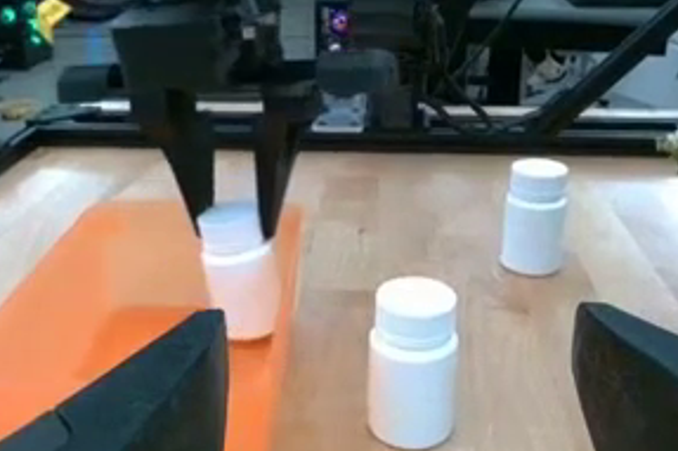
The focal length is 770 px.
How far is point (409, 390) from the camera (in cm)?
33.6
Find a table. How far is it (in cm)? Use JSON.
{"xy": [603, 402], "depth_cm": 9.7}
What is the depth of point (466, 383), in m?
0.394
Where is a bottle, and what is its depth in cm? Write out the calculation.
Position in the image: (239, 286)
Edge pixels: (230, 203), (254, 337)
Span in the image = sqrt((254 - 230)^2 + (337 - 203)^2) = 136 px
Real span ≈ 7.3 cm
Distance from the camera = focal length * real span / span in the image = 770 * 7.3 / 136 = 41.3 cm
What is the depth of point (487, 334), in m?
0.438
